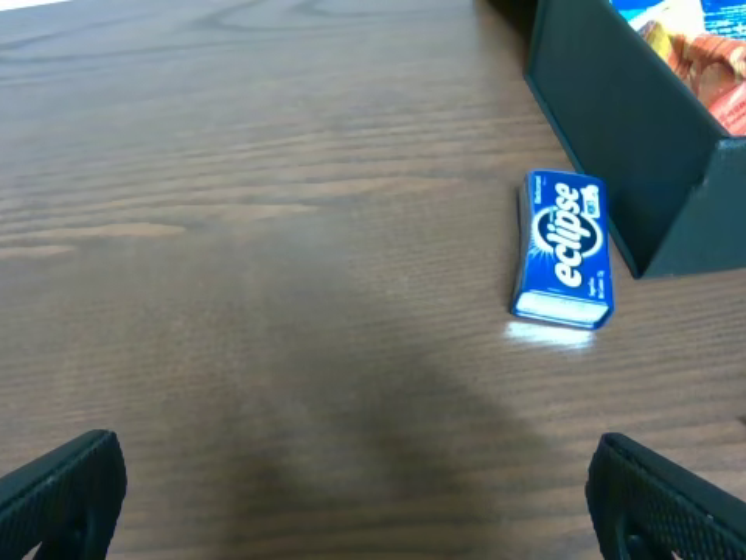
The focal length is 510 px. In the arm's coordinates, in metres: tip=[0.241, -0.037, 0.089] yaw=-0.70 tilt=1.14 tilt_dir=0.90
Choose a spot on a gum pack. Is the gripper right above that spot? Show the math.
Gum pack: at (564, 248)
Going straight down, the gripper lands: below the image
Offset right in the image: about 0.089 m
Offset up in the image: about 0.118 m
Image right, in the arm's axes = (cos(yaw), sin(yaw)) = (cos(-0.70), sin(-0.70)) = (0.765, -0.644)
Image up, in the arm's axes = (-sin(yaw), cos(yaw)) = (0.644, 0.765)
Move = offset right * image right + offset up * image up = 0.089 * (0.765, -0.644) + 0.118 * (0.644, 0.765) = (0.144, 0.033) m
New position = tip + move = (0.241, -0.037) + (0.144, 0.033) = (0.385, -0.004) m
Distance to move = sqrt(0.144^2 + 0.033^2) = 0.148 m
Lined up (within 0.02 m)? 0.148 >= 0.02, so no
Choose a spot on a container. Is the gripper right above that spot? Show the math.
Container: at (659, 171)
Going straight down, the gripper lands: below the image
Offset right in the image: about 0.127 m
Offset up in the image: about 0.136 m
Image right, in the arm's axes = (cos(yaw), sin(yaw)) = (cos(-0.70), sin(-0.70)) = (0.765, -0.644)
Image up, in the arm's axes = (-sin(yaw), cos(yaw)) = (0.644, 0.765)
Move = offset right * image right + offset up * image up = 0.127 * (0.765, -0.644) + 0.136 * (0.644, 0.765) = (0.185, 0.022) m
New position = tip + move = (0.241, -0.037) + (0.185, 0.022) = (0.426, -0.015) m
Distance to move = sqrt(0.185^2 + 0.022^2) = 0.186 m
Lined up (within 0.02 m)? 0.186 >= 0.02, so no
